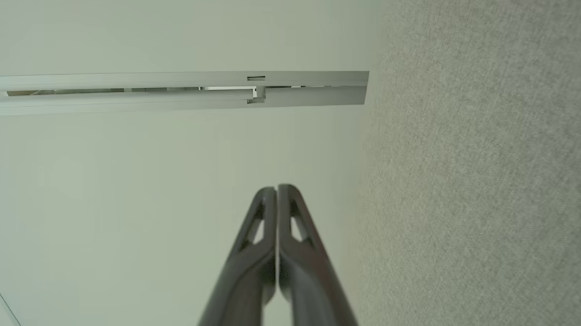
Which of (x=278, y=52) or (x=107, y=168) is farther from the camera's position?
(x=107, y=168)

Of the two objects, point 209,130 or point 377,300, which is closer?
point 377,300

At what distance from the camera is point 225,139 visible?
0.786 metres

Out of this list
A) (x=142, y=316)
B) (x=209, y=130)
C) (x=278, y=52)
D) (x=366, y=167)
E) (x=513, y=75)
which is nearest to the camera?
(x=513, y=75)

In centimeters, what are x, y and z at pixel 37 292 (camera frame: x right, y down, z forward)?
(-72.4, 37.2, 95.8)

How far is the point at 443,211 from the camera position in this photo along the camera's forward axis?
0.781ft

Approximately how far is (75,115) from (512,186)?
30.63 inches

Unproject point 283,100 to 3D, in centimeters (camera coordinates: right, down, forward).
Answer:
(-1.6, -12.9, 75.1)

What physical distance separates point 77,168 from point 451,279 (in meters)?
0.813

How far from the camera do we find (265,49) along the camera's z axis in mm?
678

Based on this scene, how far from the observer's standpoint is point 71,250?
0.929 meters

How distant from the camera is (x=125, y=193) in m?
0.839

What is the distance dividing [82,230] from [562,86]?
3.315 ft

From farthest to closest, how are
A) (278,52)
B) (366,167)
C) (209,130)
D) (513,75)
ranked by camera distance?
(209,130)
(278,52)
(366,167)
(513,75)

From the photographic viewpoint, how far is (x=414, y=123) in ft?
0.918

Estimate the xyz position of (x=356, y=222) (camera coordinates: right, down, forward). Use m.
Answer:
(0.078, 0.072, 0.437)

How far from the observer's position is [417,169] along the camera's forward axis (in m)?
0.275

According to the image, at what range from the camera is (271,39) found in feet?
2.189

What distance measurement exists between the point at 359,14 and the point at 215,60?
0.277m

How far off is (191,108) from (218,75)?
0.098 metres

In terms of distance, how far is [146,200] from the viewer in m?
0.858

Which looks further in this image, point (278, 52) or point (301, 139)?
point (301, 139)

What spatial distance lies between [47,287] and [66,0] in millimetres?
820
